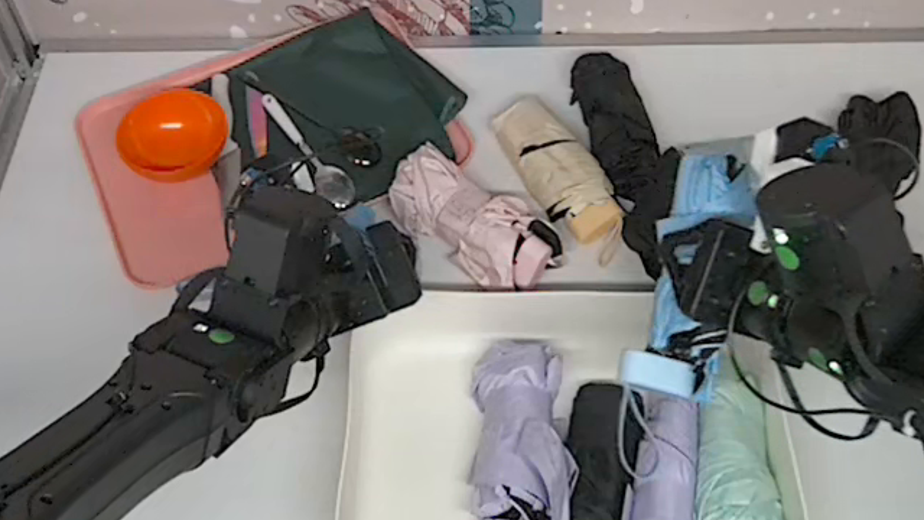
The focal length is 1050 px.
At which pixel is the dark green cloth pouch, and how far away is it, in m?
(352, 77), 1.196 m
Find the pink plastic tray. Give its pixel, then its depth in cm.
(156, 227), 107.6 cm
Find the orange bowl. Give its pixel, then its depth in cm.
(172, 136), 109.1 cm
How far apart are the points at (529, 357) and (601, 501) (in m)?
0.134
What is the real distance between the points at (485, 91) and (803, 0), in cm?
40.5
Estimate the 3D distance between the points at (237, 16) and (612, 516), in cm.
72.0
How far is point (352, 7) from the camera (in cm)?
125.2
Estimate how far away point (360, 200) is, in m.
1.083
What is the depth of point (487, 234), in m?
0.998
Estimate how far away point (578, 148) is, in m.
1.093
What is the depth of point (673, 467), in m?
0.840
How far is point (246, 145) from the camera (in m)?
1.128
